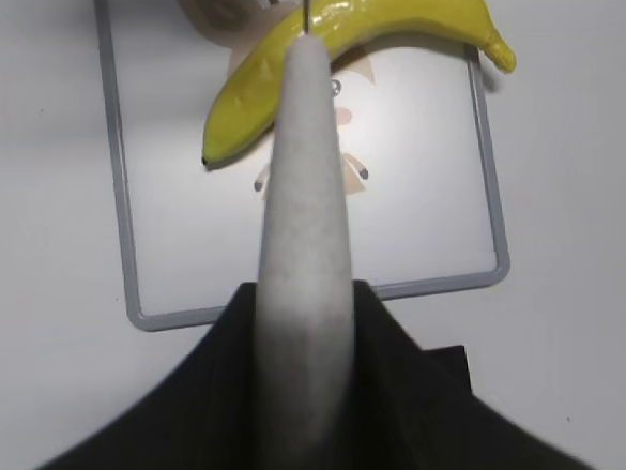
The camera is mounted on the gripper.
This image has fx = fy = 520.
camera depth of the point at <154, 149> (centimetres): 30
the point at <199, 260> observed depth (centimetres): 30
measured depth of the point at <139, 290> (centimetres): 30
